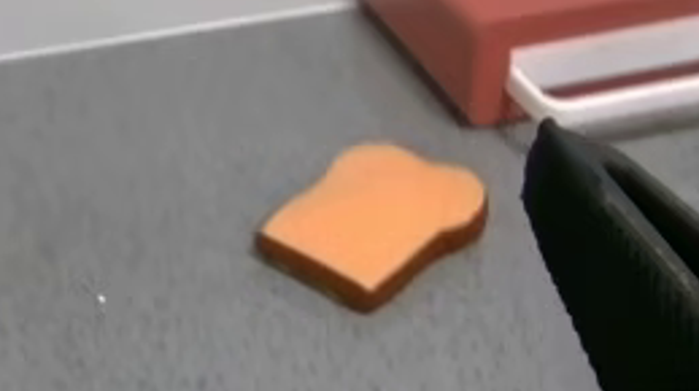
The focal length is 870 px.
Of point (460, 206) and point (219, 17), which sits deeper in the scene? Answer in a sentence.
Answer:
Comparing point (460, 206) with point (219, 17), the object at greater depth is point (219, 17).
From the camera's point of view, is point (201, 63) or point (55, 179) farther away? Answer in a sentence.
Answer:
Seen from the camera, of point (55, 179) and point (201, 63) the further one is point (201, 63).
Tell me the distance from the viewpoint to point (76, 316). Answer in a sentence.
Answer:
Point (76, 316) lies at roughly 45.9 cm from the camera.
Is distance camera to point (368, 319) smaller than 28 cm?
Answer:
no
